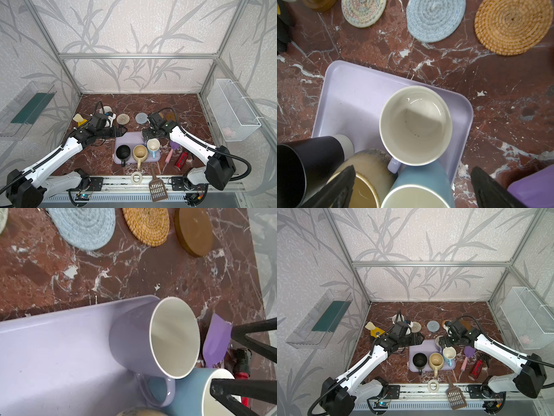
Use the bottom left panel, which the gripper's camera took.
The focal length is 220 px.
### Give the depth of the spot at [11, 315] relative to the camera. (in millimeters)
Approximately 223 mm.

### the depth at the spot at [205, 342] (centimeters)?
Somewhere near 42.6 cm.

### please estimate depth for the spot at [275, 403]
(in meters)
Roughly 0.167 m from the viewpoint.

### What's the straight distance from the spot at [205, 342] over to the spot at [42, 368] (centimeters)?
Approximately 30.0 cm.

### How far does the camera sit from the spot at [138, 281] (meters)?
0.355 m.

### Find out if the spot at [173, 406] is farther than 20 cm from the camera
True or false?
true

